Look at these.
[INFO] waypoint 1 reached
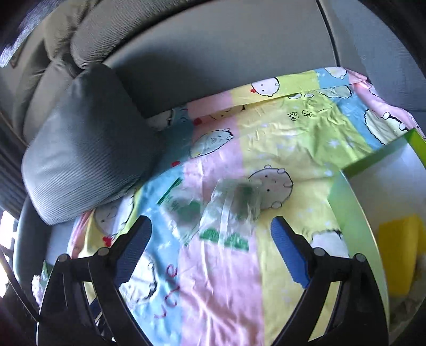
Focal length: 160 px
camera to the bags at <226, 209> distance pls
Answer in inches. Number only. 7.0
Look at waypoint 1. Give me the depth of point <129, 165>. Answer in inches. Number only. 12.5
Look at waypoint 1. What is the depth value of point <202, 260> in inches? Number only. 8.1
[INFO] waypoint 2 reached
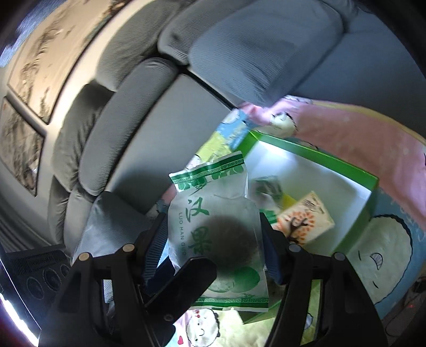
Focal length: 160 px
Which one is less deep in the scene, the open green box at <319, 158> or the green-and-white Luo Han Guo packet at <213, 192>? green-and-white Luo Han Guo packet
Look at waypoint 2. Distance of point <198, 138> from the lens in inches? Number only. 24.4
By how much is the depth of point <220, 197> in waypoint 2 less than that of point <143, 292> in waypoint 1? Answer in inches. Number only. 3.8
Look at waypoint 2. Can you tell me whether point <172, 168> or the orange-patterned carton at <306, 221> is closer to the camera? orange-patterned carton at <306, 221>
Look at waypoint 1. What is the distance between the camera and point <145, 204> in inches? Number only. 12.6
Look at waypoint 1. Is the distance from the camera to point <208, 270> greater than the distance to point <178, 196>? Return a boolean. False
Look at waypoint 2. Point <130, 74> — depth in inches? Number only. 20.1
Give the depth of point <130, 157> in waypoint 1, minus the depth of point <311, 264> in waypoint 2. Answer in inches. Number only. 10.2
